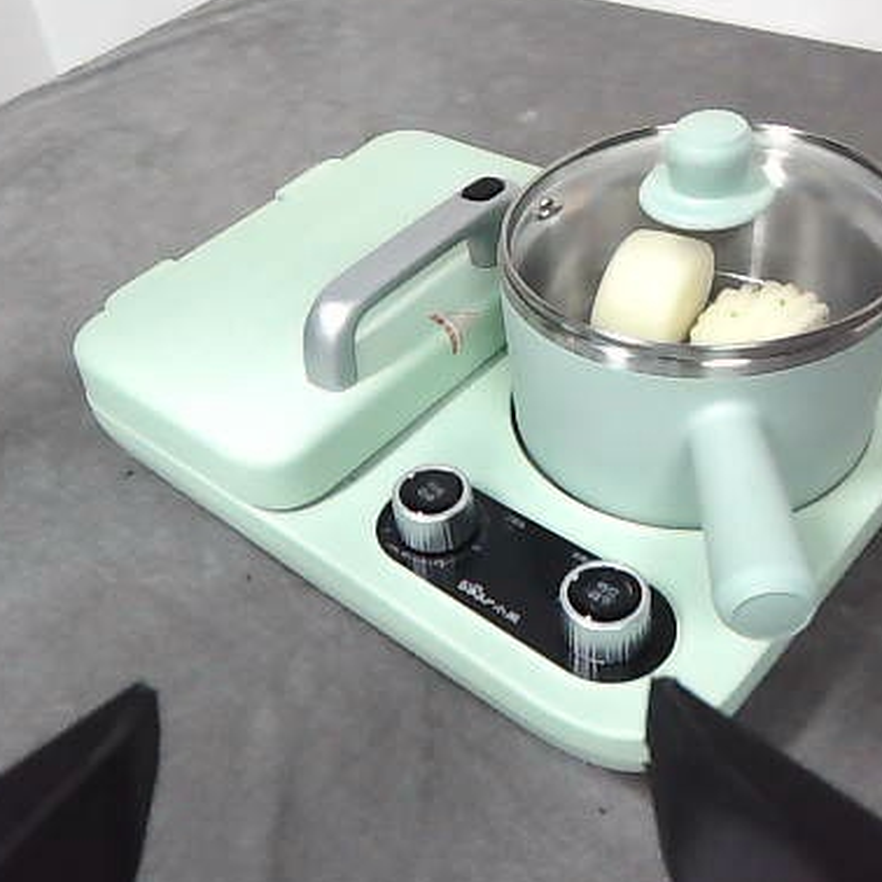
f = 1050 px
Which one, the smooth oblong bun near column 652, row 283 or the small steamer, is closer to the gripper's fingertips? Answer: small steamer
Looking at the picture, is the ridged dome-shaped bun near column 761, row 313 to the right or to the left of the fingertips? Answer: right
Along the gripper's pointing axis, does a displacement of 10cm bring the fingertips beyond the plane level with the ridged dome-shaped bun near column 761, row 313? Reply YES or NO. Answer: NO.
